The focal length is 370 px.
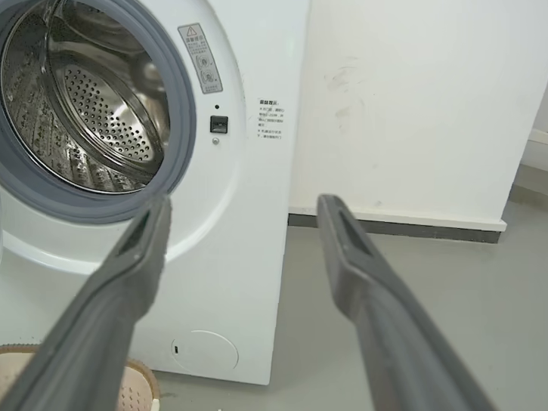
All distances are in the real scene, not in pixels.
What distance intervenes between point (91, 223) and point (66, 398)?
0.541 m

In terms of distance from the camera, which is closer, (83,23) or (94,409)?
(94,409)

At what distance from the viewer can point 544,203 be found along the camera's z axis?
1.442 m

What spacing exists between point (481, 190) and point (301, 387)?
0.786 m

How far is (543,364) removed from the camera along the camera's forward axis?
81.0cm

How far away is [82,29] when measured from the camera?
0.750 metres

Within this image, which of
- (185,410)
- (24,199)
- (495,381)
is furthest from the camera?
(495,381)

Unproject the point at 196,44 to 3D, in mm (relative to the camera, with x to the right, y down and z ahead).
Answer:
(-91, -189, 421)

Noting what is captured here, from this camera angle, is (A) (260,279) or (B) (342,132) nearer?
(A) (260,279)

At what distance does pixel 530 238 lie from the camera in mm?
1254

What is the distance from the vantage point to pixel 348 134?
41.89 inches

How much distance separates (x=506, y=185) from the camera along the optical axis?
3.684ft

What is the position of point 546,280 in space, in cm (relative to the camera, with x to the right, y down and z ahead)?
(71.7, 19.7, 106.0)

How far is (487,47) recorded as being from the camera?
3.115 feet

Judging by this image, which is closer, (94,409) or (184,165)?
(94,409)

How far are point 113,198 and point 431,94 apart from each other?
848 millimetres

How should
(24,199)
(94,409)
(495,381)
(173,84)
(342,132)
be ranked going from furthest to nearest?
(342,132)
(495,381)
(24,199)
(173,84)
(94,409)

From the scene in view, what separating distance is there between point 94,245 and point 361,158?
2.542 ft

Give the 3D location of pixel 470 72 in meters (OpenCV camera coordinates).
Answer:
(0.496, -0.340, 0.980)

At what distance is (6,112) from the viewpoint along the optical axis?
54.3 centimetres

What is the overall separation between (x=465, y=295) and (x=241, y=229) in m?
0.720

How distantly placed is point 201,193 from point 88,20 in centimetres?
53.2

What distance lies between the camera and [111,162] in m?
0.863
